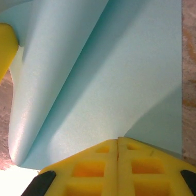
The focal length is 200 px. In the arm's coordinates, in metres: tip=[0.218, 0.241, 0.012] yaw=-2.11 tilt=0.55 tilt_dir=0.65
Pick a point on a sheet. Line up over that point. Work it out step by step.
Sheet: at (120, 51)
Where the gripper would land: (119, 147)
Gap right in the picture: about 0.002 m
Gap up in the picture: about 0.045 m
Picture right, in the arm's axes = (cos(yaw), sin(yaw)) = (cos(-2.11), sin(-2.11)) = (-0.513, -0.858)
Picture up, in the arm's axes = (-sin(yaw), cos(yaw)) = (0.858, -0.513)
Move = gap right * picture right + gap up * picture up = 0.002 * (-0.513, -0.858) + 0.045 * (0.858, -0.513) = (0.038, -0.025) m
Target = tip + move = (0.218, 0.241) + (0.038, -0.025) = (0.256, 0.216) m
Distance to move = sqrt(0.038^2 + (-0.025)^2) = 0.045 m
Lined up before moving (within 0.02 m)? 0.045 >= 0.02, so no
